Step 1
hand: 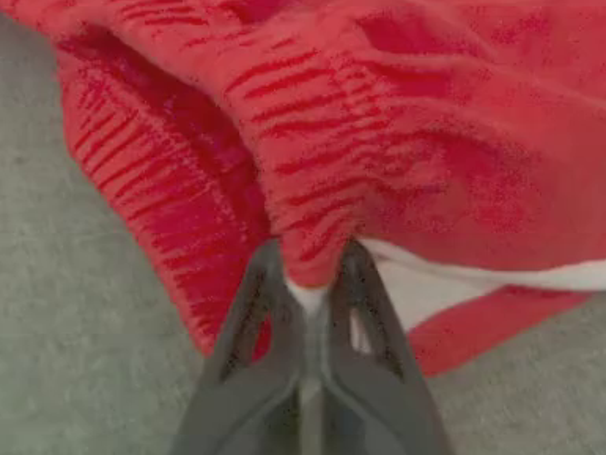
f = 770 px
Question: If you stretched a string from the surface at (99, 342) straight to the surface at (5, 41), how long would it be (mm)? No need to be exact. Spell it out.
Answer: Ninety millimetres

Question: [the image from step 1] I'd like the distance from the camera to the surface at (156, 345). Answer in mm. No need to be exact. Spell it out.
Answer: One hundred forty-three millimetres

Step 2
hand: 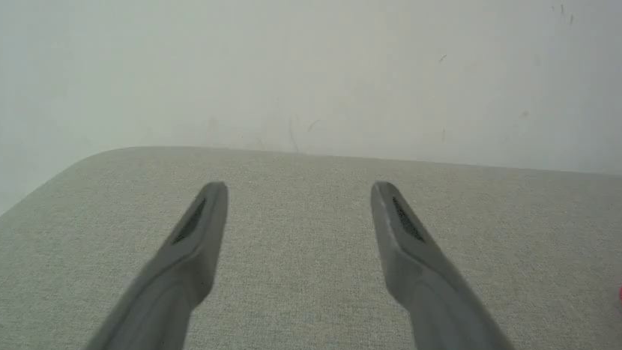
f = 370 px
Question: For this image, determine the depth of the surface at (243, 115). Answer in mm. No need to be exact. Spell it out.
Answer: Six hundred sixty-four millimetres

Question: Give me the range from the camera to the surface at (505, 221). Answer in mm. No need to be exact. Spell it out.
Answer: Three hundred seventy-nine millimetres

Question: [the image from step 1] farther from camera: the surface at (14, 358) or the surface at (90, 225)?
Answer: The surface at (90, 225)

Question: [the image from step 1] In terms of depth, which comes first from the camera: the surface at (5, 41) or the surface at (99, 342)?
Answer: The surface at (99, 342)

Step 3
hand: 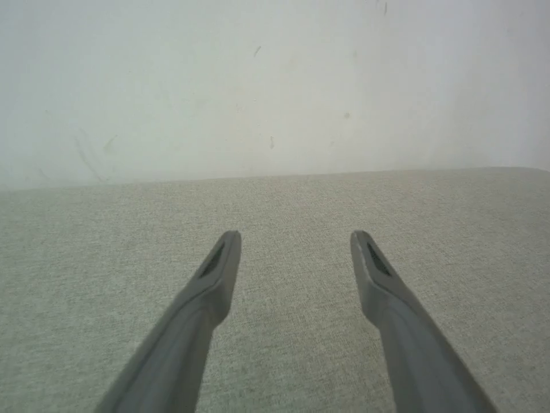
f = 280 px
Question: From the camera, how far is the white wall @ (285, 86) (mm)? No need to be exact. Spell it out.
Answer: Four hundred thirty-one millimetres

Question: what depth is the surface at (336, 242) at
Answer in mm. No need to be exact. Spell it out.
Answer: Two hundred thirty-five millimetres

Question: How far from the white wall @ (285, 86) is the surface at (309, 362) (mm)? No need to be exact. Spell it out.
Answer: Three hundred eighty-nine millimetres

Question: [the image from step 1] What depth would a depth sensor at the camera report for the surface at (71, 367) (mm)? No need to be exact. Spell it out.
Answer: One hundred thirty-seven millimetres

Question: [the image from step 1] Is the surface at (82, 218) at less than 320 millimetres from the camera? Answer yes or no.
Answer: Yes

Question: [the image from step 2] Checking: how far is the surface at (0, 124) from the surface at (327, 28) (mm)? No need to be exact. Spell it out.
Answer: Six hundred sixty-seven millimetres

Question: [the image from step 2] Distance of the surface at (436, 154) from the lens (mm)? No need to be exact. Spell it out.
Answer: Six hundred sixty-four millimetres

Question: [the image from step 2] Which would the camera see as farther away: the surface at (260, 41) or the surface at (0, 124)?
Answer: The surface at (0, 124)

